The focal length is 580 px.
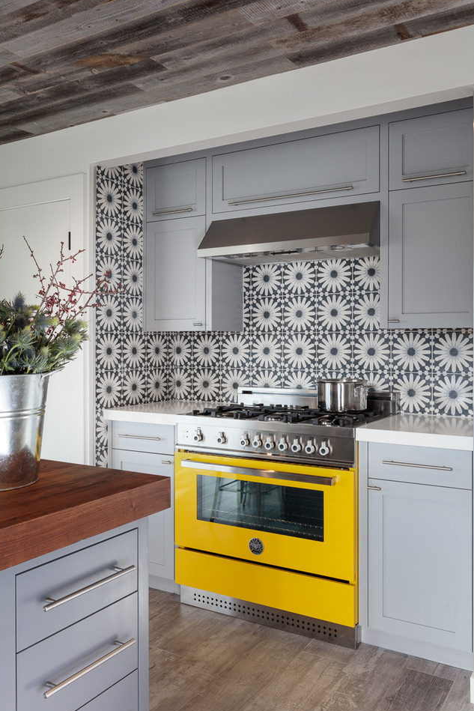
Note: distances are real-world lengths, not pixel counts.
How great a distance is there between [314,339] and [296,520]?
3.56ft

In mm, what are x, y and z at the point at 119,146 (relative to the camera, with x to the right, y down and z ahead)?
(-627, -1114, 3102)

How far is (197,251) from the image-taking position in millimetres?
3257

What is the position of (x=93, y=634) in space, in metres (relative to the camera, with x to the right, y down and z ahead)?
(-0.33, 0.64, 1.33)

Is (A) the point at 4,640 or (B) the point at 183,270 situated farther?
(B) the point at 183,270

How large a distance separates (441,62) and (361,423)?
1506 mm

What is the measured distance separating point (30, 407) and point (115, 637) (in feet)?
1.94

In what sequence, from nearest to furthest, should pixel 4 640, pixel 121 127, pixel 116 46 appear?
pixel 4 640 < pixel 116 46 < pixel 121 127

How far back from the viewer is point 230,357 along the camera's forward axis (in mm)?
3643

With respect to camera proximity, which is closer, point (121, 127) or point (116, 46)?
point (116, 46)

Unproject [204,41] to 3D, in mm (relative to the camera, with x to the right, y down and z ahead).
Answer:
(-129, -1231, 2283)

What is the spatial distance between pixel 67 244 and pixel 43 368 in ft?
6.90

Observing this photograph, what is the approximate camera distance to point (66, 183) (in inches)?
129

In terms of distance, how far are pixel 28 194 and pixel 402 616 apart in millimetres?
2998

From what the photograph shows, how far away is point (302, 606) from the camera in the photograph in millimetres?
2660

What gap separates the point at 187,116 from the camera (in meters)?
2.87

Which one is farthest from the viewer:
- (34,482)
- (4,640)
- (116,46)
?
(116,46)

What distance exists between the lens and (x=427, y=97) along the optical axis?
2.29 metres

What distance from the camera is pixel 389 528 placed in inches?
97.8

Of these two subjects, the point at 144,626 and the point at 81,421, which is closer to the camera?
the point at 144,626

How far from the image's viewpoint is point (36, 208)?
3.41 metres

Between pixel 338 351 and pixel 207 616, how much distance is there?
1554mm

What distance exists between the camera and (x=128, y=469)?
323cm
